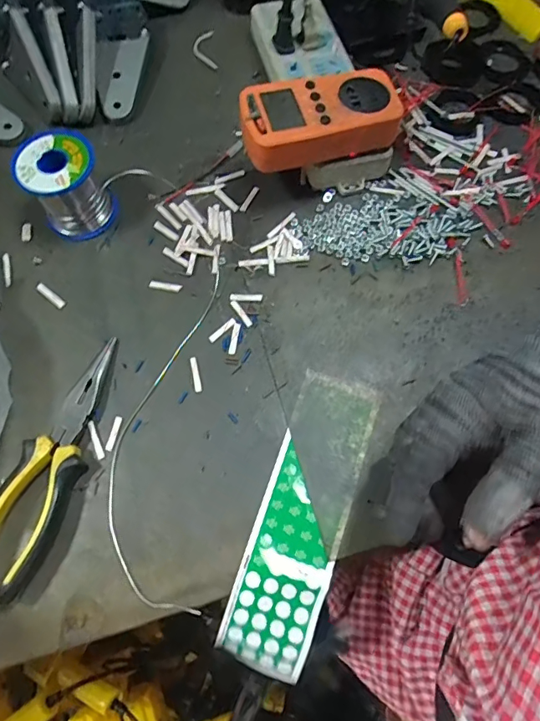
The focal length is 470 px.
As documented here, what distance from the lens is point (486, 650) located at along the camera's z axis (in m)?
0.242

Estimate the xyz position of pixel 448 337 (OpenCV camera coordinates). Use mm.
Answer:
(147, -19, 386)

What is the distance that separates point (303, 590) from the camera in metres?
0.321

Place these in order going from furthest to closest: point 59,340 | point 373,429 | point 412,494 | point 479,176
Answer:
point 479,176 > point 59,340 > point 373,429 > point 412,494

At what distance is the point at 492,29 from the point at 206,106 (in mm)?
322

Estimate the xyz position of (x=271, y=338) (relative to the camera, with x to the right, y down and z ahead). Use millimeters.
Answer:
(1, -18, 387)

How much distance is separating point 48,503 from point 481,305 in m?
0.370

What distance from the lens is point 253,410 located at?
0.368 meters

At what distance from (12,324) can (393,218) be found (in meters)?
0.346

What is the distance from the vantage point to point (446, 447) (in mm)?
238

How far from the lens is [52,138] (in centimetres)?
39.2

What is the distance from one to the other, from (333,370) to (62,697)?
0.608 meters

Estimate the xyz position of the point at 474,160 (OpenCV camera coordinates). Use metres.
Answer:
(0.194, -0.190, 0.444)

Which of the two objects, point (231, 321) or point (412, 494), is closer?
point (412, 494)

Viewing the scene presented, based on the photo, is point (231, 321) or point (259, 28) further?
point (259, 28)

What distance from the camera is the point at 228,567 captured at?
0.326 meters

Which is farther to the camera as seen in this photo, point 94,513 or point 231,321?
point 231,321

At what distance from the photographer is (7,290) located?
412mm

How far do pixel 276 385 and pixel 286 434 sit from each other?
41 millimetres

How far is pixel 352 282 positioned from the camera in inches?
15.91

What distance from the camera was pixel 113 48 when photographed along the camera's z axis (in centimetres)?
48.9

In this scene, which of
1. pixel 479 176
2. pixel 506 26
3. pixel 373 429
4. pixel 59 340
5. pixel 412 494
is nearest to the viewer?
pixel 412 494

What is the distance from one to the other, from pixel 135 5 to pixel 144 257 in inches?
11.64
